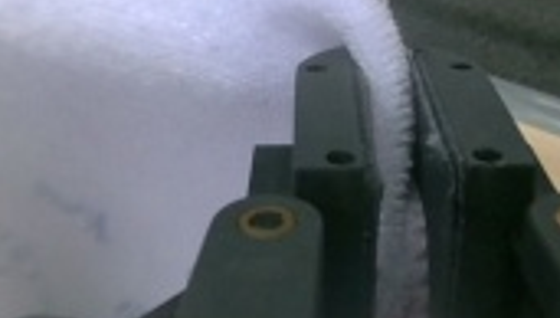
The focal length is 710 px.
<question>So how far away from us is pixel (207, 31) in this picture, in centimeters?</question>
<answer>Somewhere near 12.6 cm.</answer>
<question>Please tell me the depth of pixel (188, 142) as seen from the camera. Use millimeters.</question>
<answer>Around 142 mm.</answer>
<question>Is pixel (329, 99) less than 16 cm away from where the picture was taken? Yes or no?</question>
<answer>yes</answer>
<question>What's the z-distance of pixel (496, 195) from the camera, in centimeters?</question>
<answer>Depth: 7.5 cm.</answer>
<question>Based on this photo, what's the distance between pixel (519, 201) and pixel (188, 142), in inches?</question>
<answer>~3.1 in</answer>
